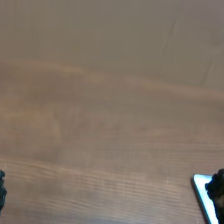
[request] Forward gap along the gripper's pointing direction between gripper tips and the phone near (201, 190)? (in cm)
[reply] Approximately 14.4 cm
[request] Measure how far the phone near (201, 190) sits above or below the gripper's centerline in the wrist view. (in cm)
[reply] Down by 16.0 cm
[request] Which way should the end effector shift to line up with the phone near (201, 190), left or right?
[reply] Right
